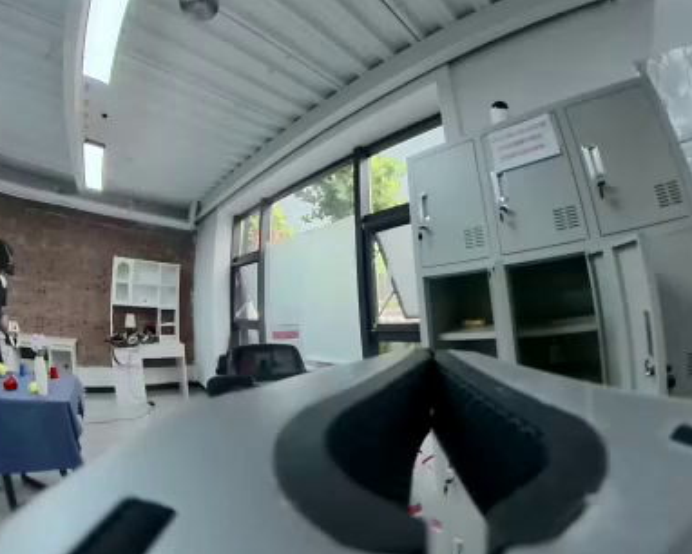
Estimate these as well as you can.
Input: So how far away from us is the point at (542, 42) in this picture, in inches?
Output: 33.1 inches.
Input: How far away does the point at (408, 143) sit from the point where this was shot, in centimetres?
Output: 192.3 centimetres.
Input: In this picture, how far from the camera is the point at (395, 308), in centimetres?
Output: 206.2 centimetres.
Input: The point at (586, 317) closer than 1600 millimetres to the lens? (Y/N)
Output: Y.
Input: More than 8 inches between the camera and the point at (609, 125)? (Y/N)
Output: Y.
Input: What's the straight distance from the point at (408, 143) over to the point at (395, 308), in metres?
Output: 1.291 metres.
